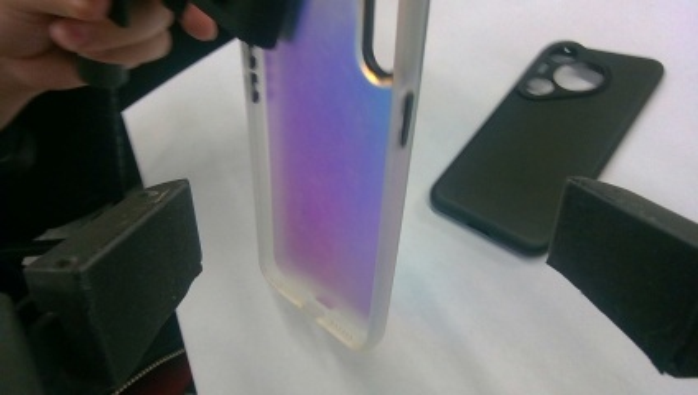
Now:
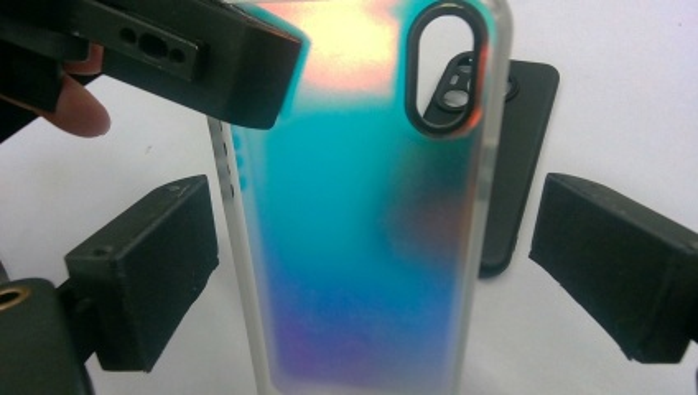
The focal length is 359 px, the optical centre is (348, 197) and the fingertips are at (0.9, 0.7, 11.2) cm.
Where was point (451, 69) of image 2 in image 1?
[542, 59]
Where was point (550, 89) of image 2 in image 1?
[649, 84]
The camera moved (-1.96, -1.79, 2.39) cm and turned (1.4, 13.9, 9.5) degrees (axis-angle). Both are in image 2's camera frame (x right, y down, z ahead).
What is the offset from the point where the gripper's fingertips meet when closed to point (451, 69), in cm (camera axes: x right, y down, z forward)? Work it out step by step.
Match in image 1: (542, 59)
Lens distortion: small
Corrected for the turn = (542, 59) rotated by (-1.4, -13.9, -9.5) degrees = (418, 60)
Shift in x = 418 − 451 = -33 px
Pixels from centre = 418 − 348 = 70 px
Depth = (focal length × move right − pixels from centre × move ahead) / shift = (359 × (-1.96) − 70 × 2.39) / (-33) = (-703.64 − 167.3) / (-33) = -870.94 / (-33) = 26.4 cm
Right of the camera = (x − centre x) × depth / focal length = (451 − 348) × 26.4 / 359 = 7.6 cm
Down from the camera = (y − centre y) × depth / focal length = (69 − 197) × 26.4 / 359 = -9.4 cm
From the fingertips = (right, down, depth) − fingertips = (7.6, -9.4, 26.4) − (0.9, 0.7, 11.2) = (6.7, -10.1, 15.2) cm
Between the fingers? no
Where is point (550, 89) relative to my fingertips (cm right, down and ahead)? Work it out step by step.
Match in image 1: (649, 84)
Lens distortion: small
Corrected for the turn = (649, 84) rotated by (-1.4, -13.9, -9.5) degrees = (505, 74)
Shift in x = 505 − 550 = -45 px
Pixels from centre = 505 − 348 = 157 px
Depth = (focal length × move right − pixels from centre × move ahead) / shift = (359 × (-1.96) − 157 × 2.39) / (-45) = (-703.64 − 375.23) / (-45) = -1078.87 / (-45) = 24.0 cm
Right of the camera = (x − centre x) × depth / focal length = (550 − 348) × 24.0 / 359 = 13.5 cm
Down from the camera = (y − centre y) × depth / focal length = (89 − 197) × 24.0 / 359 = -7.2 cm
From the fingertips = (right, down, depth) − fingertips = (13.5, -7.2, 24.0) − (0.9, 0.7, 11.2) = (12.6, -7.9, 12.8) cm
Between the fingers? no
